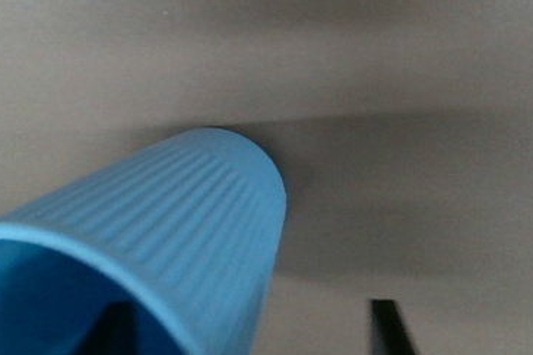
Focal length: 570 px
Question: For the next grasp on the cup @ (x=155, y=219), shift left or shift right?
Answer: Left

